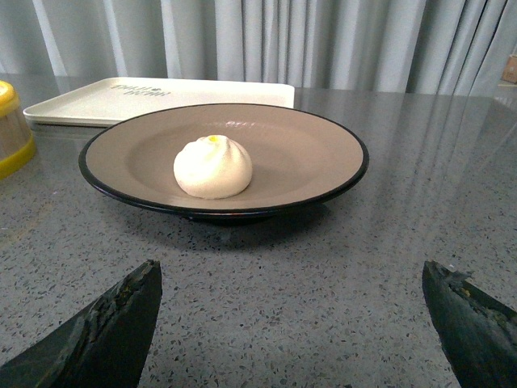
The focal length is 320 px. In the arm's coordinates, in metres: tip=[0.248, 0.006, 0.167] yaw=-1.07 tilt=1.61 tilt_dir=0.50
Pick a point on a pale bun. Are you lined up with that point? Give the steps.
Pale bun: at (212, 166)
Going straight down, the gripper lands: below the picture
Offset right in the picture ~ -0.040 m
Offset up in the picture ~ 0.125 m
Picture right, in the arm's axes = (cos(yaw), sin(yaw)) = (cos(-1.07), sin(-1.07)) = (0.480, -0.877)
Picture up, in the arm's axes = (-sin(yaw), cos(yaw)) = (0.877, 0.480)
Move = offset right * picture right + offset up * picture up = -0.040 * (0.480, -0.877) + 0.125 * (0.877, 0.480) = (0.090, 0.095) m
Goal = tip + move = (0.248, 0.006) + (0.090, 0.095) = (0.338, 0.101) m
Distance to move = sqrt(0.090**2 + 0.095**2) = 0.131 m
Lined up (within 0.02 m)? 0.131 >= 0.02, so no
